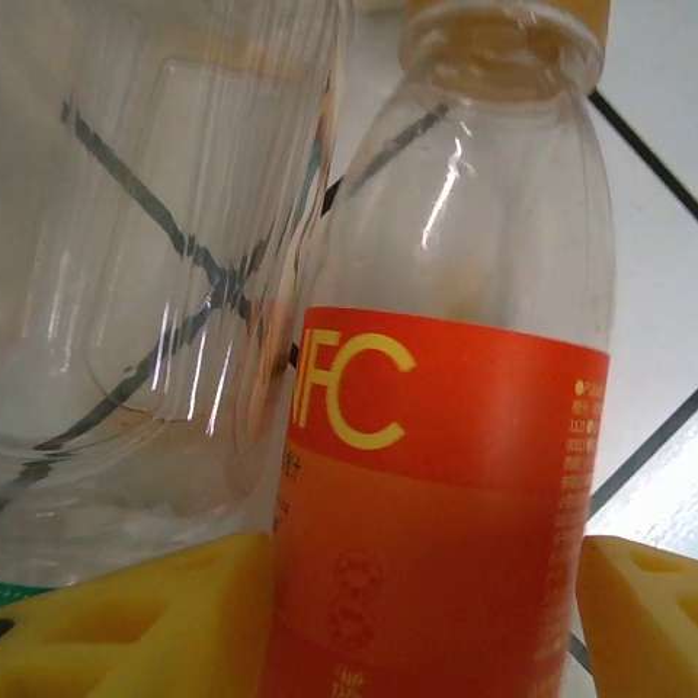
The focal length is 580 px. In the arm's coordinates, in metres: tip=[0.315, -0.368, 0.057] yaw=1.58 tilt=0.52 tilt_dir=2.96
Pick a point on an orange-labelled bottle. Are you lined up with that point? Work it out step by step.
Orange-labelled bottle: pixel (442, 479)
Going straight down, the gripper lands at: (426, 561)
Gap right in the image ≈ 0.000 m
Gap up in the image ≈ 0.016 m
Image right, in the arm's axes = (cos(yaw), sin(yaw)) = (cos(1.58), sin(1.58)) = (-0.009, 1.000)
Image up, in the arm's axes = (-sin(yaw), cos(yaw)) = (-1.000, -0.009)
Move = gap right × image right + gap up × image up = 0.000 × (-0.009, 1.000) + 0.016 × (-1.000, -0.009) = (-0.016, 0.000) m
New position = tip + move = (0.315, -0.368) + (-0.016, 0.000) = (0.299, -0.368) m
Distance to move = √((-0.016)² + 0.000²) = 0.016 m
Lined up (within 0.02 m)? 0.016 < 0.02, so yes
